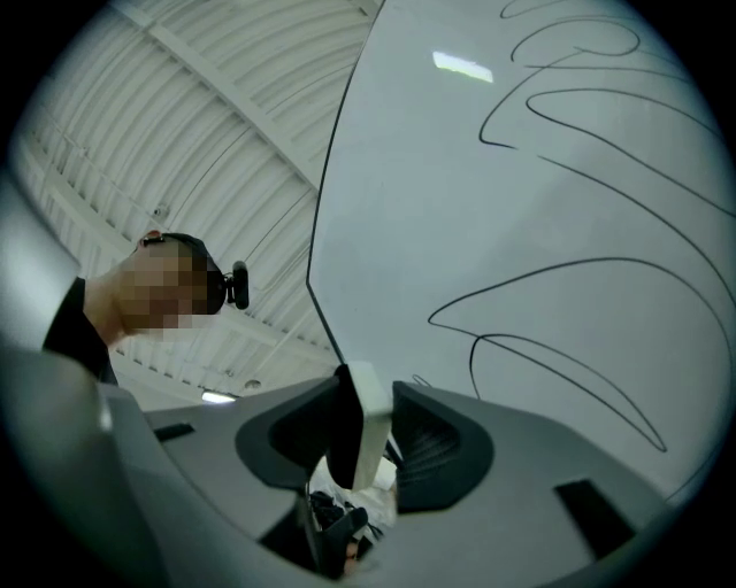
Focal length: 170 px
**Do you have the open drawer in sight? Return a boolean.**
False

**How far does the eraser lie from the point of view of this shot?**
8.7 centimeters.

